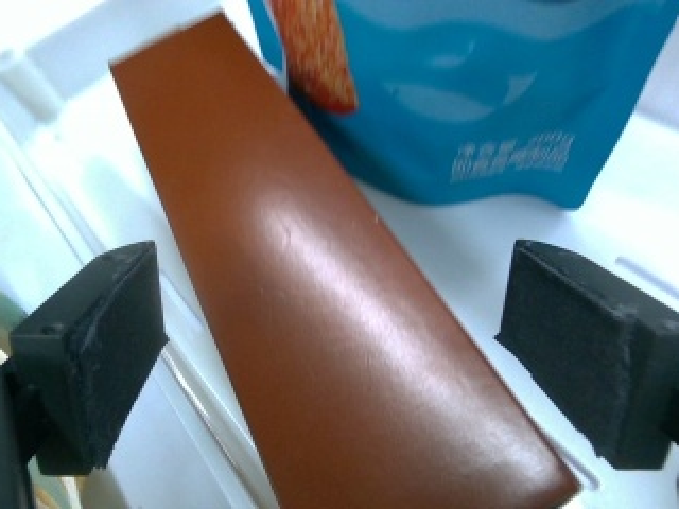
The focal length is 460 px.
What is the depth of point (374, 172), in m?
0.176
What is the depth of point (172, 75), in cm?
16.1
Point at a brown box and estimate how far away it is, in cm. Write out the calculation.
Position in the image: (336, 308)
Edges: (226, 368), (395, 240)
Span in the image = sqrt((395 - 226)^2 + (368 - 240)^2) = 212 px
Actual span: about 4.9 cm
Depth = focal length * actual span / span in the image = 460 * 4.9 / 212 = 10.6 cm
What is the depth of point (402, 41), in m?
0.123
